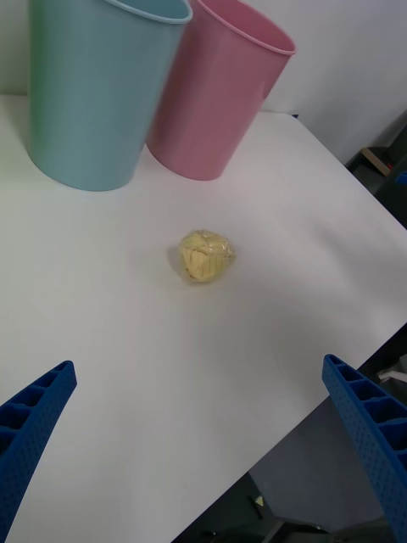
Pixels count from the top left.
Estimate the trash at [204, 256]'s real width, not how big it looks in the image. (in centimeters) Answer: About 6.6 cm.
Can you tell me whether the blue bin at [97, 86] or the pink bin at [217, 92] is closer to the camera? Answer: The blue bin is the nearer one.
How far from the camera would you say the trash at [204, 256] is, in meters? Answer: Roughly 0.394 m.
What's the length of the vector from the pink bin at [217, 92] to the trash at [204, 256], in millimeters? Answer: They're about 232 mm apart.
